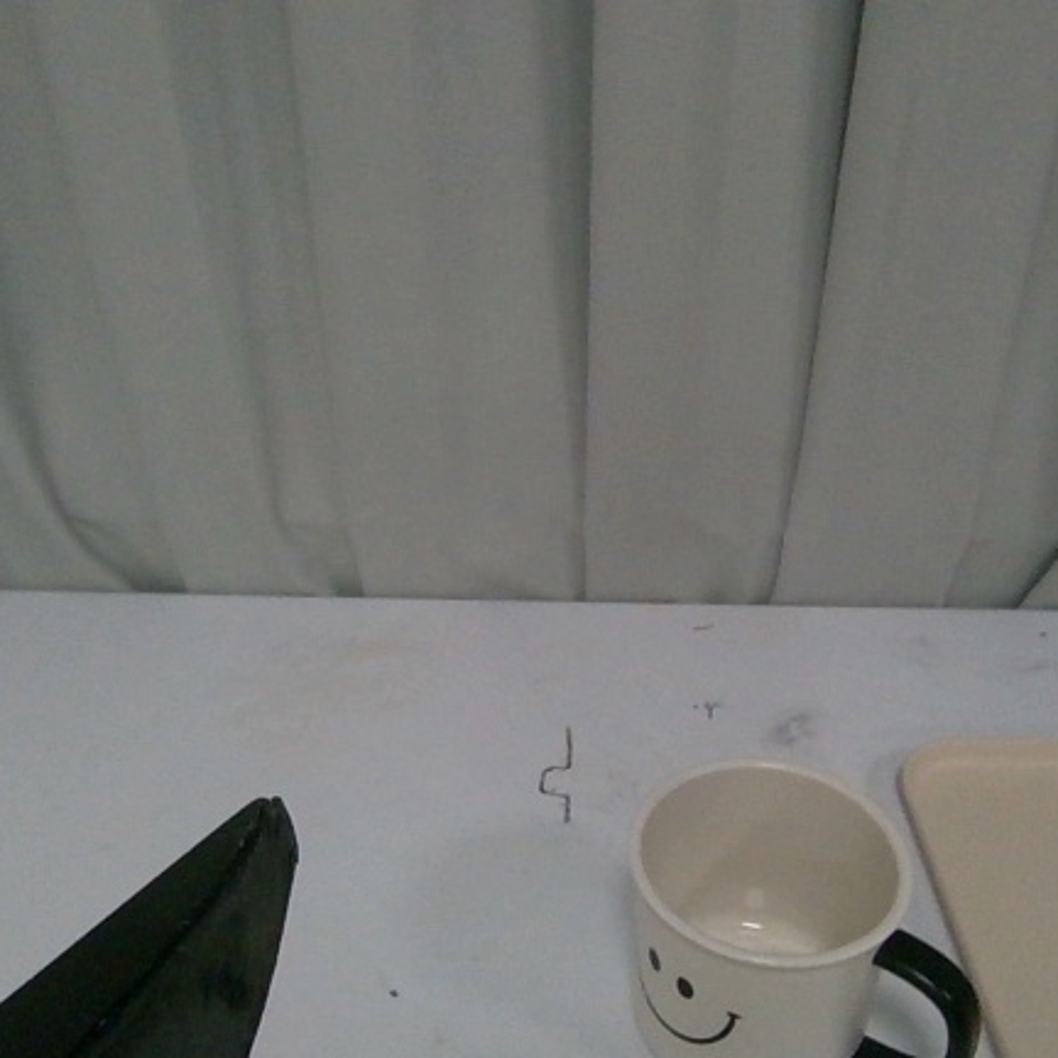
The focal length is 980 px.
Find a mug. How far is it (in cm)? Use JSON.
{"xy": [770, 875], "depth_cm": 39.5}
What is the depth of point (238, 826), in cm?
9.1
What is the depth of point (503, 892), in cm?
42.9
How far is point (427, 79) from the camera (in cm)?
44.7
